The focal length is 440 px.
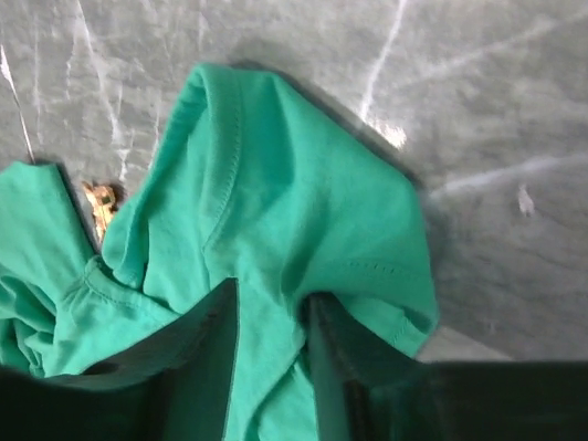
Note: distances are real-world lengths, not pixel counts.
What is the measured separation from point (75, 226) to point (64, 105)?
0.245ft

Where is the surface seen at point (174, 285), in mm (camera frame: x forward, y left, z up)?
(197, 55, -30)

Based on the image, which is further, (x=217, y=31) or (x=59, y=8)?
(x=59, y=8)

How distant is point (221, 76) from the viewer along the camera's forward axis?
0.13 metres

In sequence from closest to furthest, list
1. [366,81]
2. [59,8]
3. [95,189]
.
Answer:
[366,81] < [59,8] < [95,189]

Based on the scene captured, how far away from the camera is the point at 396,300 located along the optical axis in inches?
4.85

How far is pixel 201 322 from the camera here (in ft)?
0.33

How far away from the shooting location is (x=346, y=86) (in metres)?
0.12

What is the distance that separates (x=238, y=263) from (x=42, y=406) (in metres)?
0.12

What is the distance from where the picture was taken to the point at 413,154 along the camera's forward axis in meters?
0.12

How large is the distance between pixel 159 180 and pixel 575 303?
0.498 feet

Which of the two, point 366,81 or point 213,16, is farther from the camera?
point 213,16

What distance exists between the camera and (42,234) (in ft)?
0.87

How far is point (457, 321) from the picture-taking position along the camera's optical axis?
0.438 feet

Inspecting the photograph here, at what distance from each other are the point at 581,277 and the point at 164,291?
17.0 centimetres

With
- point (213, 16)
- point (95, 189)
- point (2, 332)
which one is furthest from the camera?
point (2, 332)

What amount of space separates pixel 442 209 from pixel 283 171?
0.160 ft

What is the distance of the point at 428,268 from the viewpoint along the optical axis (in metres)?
0.12

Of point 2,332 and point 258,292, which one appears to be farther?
point 2,332

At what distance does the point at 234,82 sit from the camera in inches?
5.07

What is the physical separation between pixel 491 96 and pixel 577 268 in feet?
0.15

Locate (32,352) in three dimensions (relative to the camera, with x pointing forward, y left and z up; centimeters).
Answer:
(37.4, 23.2, -11.6)

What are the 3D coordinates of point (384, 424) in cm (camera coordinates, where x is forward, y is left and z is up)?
(4.2, -0.9, -2.0)
